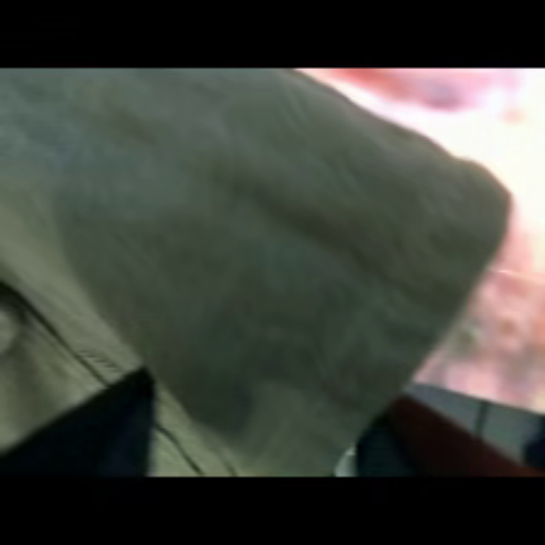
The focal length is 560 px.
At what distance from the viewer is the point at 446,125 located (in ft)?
0.394

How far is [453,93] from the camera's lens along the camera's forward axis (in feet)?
0.382

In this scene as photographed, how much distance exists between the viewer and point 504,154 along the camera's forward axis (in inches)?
4.71

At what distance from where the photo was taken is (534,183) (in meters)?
0.121

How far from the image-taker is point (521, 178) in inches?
4.77

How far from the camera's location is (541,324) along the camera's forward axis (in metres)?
0.140

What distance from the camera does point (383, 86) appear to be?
0.120 meters

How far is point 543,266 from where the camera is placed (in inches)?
5.14
